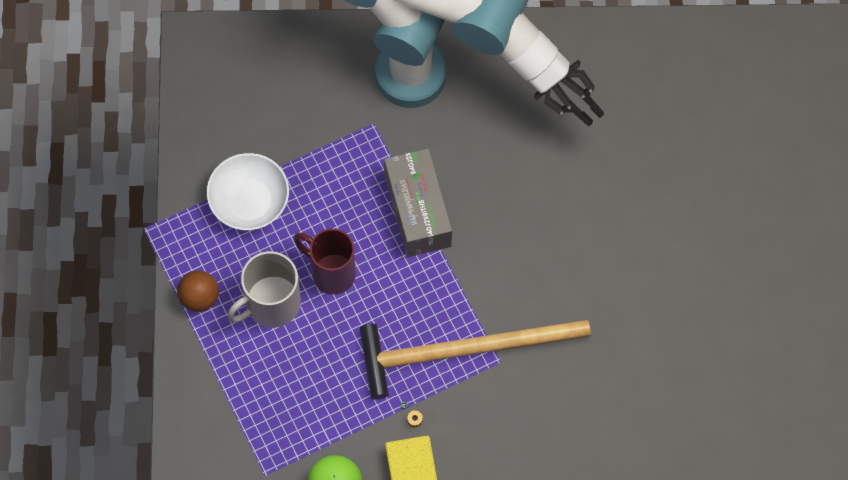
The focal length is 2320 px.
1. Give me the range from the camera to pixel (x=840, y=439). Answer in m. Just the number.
3.42
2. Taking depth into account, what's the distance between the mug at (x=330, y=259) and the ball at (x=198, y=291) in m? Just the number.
0.21
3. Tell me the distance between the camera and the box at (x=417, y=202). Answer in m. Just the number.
3.46
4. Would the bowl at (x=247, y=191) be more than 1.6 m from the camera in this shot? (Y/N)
Y
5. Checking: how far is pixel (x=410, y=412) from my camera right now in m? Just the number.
3.41
